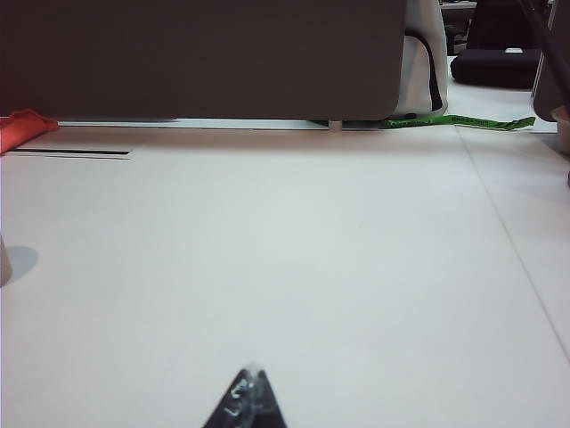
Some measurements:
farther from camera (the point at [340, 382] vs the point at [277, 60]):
the point at [277, 60]
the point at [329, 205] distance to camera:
0.47m
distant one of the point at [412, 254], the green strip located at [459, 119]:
the green strip located at [459, 119]
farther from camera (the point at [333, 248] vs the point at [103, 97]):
the point at [103, 97]
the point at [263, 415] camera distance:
0.08m
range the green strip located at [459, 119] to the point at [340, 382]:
0.58m
